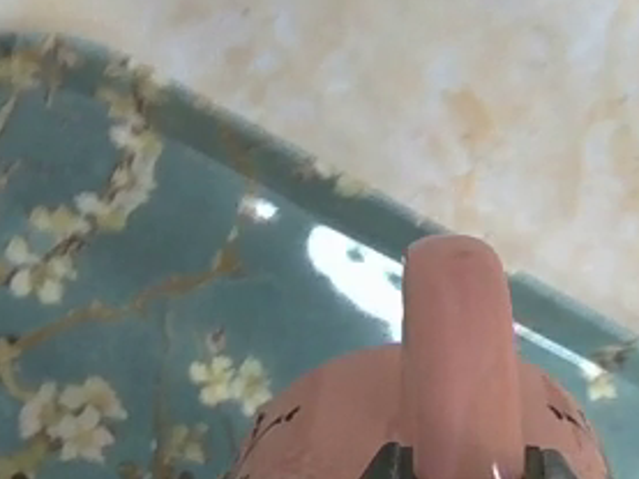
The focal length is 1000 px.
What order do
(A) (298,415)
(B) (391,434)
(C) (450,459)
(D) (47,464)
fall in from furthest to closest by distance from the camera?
(D) (47,464)
(A) (298,415)
(B) (391,434)
(C) (450,459)

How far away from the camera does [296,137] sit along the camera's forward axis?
31.5 centimetres

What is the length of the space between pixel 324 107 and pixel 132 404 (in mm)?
107

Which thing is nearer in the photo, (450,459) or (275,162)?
(450,459)

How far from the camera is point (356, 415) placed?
0.174m

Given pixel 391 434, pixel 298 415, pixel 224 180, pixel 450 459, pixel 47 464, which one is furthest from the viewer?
pixel 224 180

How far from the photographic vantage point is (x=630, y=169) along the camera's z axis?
0.346 metres

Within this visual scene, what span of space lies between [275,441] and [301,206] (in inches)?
5.30

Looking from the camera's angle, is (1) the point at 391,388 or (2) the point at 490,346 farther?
(1) the point at 391,388

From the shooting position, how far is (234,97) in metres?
0.311

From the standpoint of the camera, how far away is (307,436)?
0.175 metres

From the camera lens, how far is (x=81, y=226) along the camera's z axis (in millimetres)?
291

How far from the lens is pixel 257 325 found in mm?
301

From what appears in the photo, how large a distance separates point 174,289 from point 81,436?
0.048m

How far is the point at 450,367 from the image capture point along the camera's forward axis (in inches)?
5.26

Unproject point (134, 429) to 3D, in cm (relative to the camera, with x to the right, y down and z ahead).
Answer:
(-5.1, 5.4, 28.8)

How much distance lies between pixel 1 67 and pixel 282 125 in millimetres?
79

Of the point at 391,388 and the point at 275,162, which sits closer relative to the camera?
the point at 391,388

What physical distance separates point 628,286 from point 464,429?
23.2 cm

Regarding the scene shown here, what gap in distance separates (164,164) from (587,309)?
138 millimetres

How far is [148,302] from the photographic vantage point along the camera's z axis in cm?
29.4

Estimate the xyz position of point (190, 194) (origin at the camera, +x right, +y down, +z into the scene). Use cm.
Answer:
(-3.6, -1.2, 30.0)

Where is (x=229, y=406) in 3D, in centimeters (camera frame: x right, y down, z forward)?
(-2.6, 4.9, 29.6)
